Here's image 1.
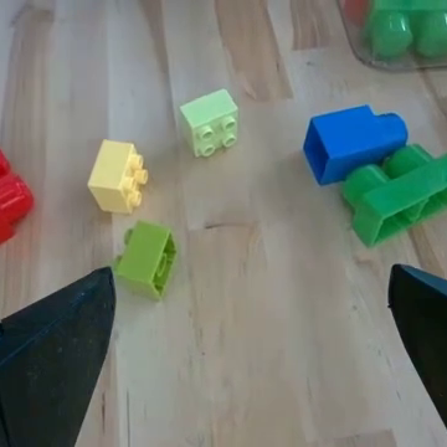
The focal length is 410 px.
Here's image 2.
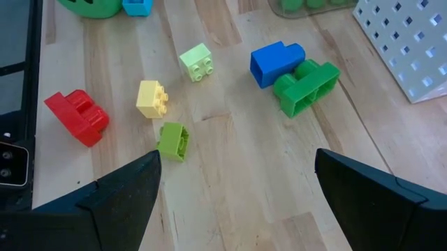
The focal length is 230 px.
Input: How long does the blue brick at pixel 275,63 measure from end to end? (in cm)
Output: I make the blue brick at pixel 275,63 about 6.1 cm.
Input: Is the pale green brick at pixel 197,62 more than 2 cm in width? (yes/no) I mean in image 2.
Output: Yes
